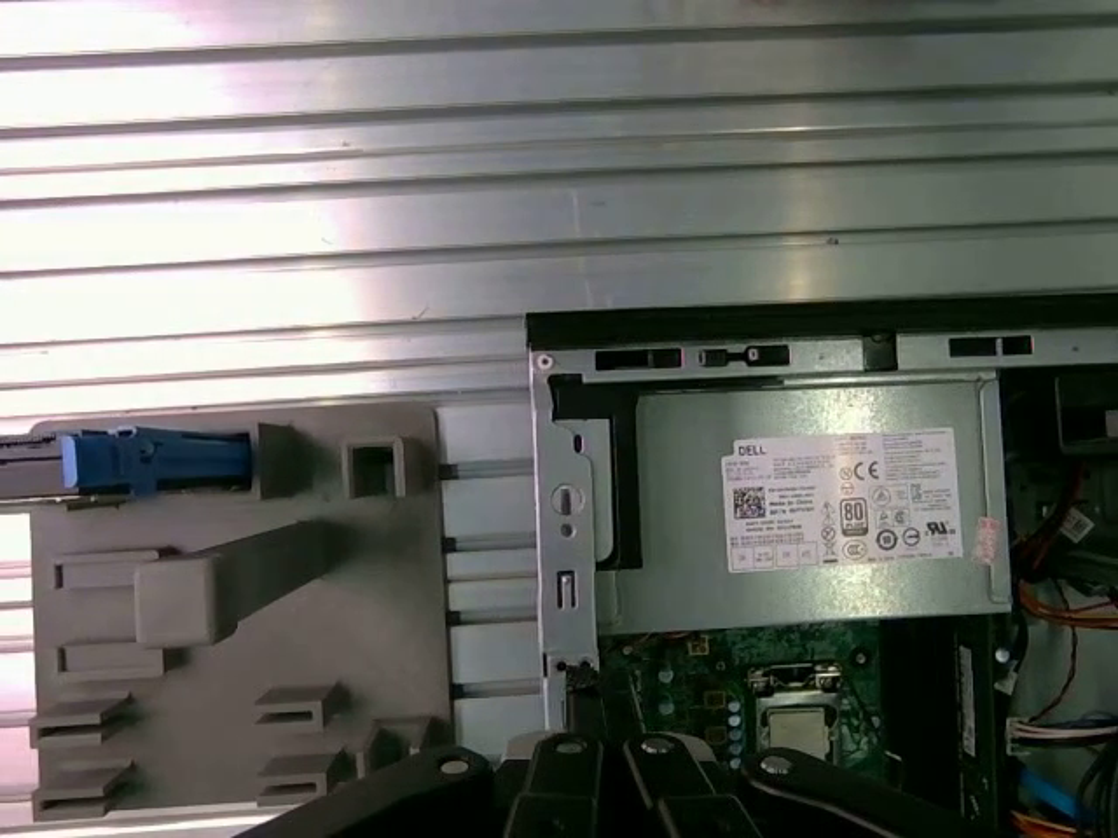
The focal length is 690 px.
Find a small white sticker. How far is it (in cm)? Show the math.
Position in the image: (835, 498)
Edge pixels: (725, 507), (957, 490)
Apparent size = sqrt((957 - 725)^2 + (507 - 490)^2) = 233 px
True size: about 7.6 cm
Depth = focal length * true size / apparent size = 690 * 7.6 / 233 = 22.5 cm
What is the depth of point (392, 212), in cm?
38.2
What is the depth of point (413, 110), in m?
0.384
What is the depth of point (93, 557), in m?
0.356
